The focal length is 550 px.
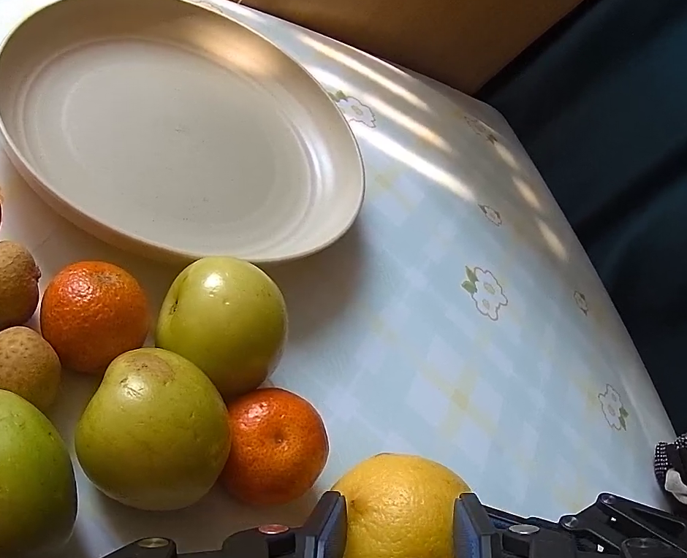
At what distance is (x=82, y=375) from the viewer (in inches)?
6.51

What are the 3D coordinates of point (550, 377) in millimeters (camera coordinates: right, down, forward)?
(137, 63, 340)

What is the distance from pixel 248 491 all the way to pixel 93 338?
68 millimetres

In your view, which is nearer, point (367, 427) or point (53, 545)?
point (53, 545)

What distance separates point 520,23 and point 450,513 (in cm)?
53.8

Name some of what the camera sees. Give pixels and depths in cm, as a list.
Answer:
- empty beige plate (173, 125): 25.7 cm
- yellow lemon (396, 524): 14.5 cm

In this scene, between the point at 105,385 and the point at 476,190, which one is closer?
the point at 105,385

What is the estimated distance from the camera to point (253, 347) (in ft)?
0.563

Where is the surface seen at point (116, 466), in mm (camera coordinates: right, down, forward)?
(-61, 47, 130)

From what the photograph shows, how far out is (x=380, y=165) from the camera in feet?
1.181

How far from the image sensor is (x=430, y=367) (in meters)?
0.273

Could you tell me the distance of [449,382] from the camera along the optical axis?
0.275 m

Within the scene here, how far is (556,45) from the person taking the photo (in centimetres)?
55.9

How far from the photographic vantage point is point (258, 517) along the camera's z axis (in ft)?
0.566

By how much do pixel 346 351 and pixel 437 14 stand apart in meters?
0.405

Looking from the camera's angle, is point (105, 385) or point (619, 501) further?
point (619, 501)

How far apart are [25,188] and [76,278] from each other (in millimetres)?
68

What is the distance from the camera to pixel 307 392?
0.718 feet
